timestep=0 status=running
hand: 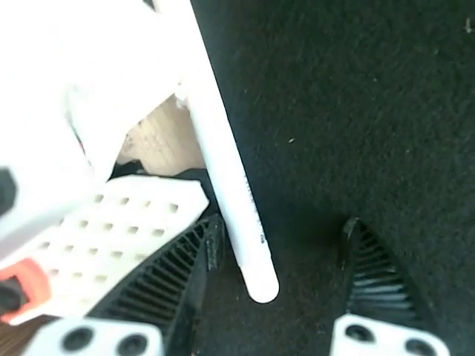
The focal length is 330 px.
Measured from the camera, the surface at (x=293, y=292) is 14 cm away.
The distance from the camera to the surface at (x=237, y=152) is 13 cm.
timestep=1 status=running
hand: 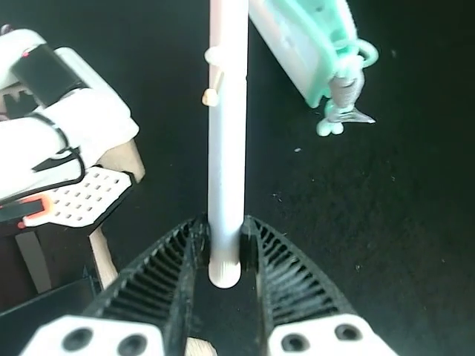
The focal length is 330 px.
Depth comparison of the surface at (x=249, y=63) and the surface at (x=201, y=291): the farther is the surface at (x=249, y=63).
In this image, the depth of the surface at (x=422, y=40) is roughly 39 cm.
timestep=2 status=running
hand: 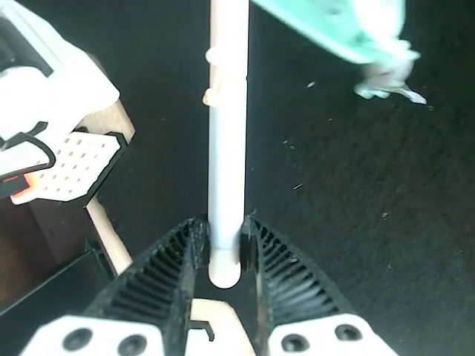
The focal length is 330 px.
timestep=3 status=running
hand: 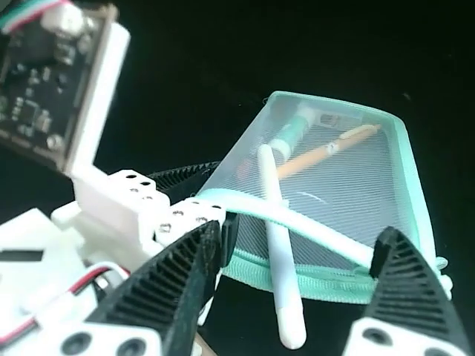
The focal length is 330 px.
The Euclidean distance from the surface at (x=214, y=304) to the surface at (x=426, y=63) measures 32 cm.
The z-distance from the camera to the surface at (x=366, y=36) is 36 cm.
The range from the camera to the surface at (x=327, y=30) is 37 cm.
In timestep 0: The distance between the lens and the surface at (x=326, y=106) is 13 cm.
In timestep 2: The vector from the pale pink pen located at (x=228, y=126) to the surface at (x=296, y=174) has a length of 17 cm.
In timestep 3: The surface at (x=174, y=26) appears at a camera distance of 39 cm.
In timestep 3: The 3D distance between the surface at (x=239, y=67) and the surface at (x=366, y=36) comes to 14 cm.
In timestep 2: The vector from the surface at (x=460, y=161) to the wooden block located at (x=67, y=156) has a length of 33 cm.
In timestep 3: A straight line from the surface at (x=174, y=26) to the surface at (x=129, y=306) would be 38 cm long.
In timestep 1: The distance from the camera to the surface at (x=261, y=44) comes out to 36 cm.
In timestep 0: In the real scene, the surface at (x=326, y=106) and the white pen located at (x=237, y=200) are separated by 5 cm, point to point.
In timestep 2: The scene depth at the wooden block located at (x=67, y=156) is 26 cm.
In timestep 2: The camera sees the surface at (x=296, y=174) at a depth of 29 cm.
